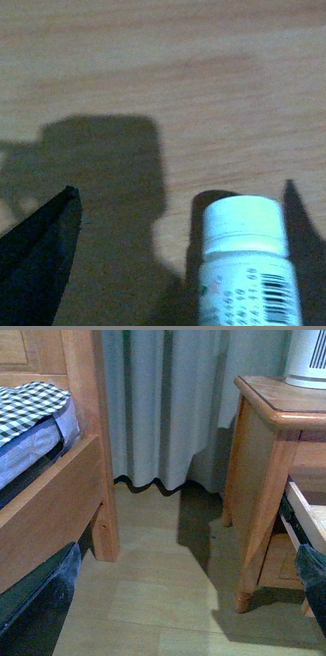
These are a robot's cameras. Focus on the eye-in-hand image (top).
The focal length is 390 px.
The end effector reaches the bottle @ (246,271) with its fingertips after moving 4 millimetres right, 22 millimetres down and 4 millimetres back.
